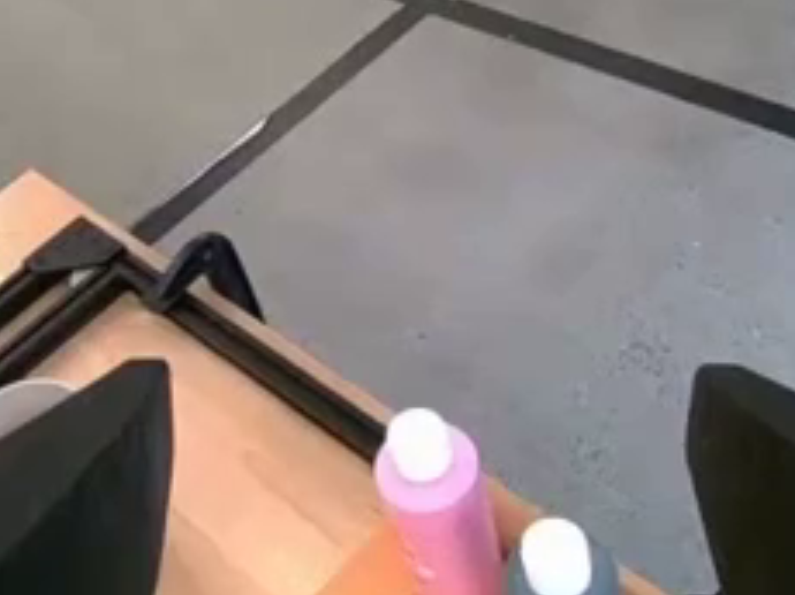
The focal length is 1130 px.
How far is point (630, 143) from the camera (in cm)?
205.4
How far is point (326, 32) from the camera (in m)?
2.50
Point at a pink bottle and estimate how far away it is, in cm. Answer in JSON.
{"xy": [430, 486], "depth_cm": 51.8}
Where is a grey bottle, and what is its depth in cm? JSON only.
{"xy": [561, 586], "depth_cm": 45.9}
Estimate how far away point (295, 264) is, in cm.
201.3
